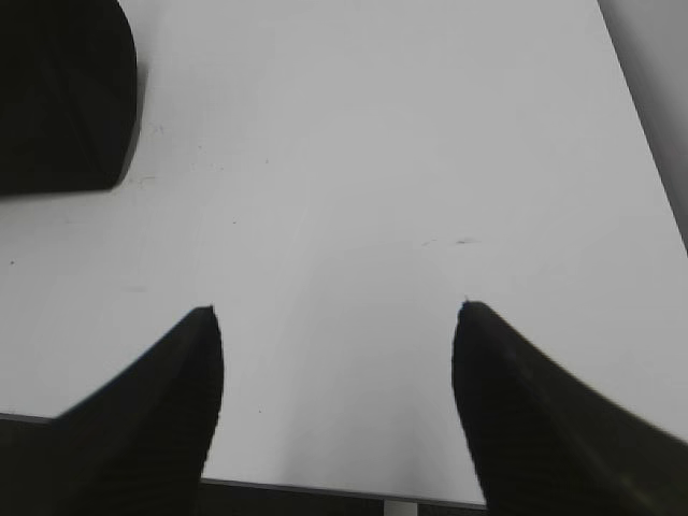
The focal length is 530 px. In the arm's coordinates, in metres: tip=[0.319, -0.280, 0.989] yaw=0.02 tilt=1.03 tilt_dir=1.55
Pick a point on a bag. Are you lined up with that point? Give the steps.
Bag: pixel (59, 96)
Where the gripper would land if lowered vertically: (314, 493)
Gap right in the image ≈ -0.161 m
Gap up in the image ≈ 0.212 m
Image right, in the arm's axes = (cos(yaw), sin(yaw)) = (cos(0.02), sin(0.02)) = (1.000, 0.020)
Image up, in the arm's axes = (-sin(yaw), cos(yaw)) = (-0.020, 1.000)
Move = gap right × image right + gap up × image up = -0.161 × (1.000, 0.020) + 0.212 × (-0.020, 1.000) = (-0.165, 0.209) m
Goal = tip + move = (0.319, -0.280) + (-0.165, 0.209) = (0.154, -0.071) m
Length of the move = √((-0.165)² + 0.209²) = 0.266 m
Lined up (within 0.02 m)? 0.266 ≥ 0.02, so no
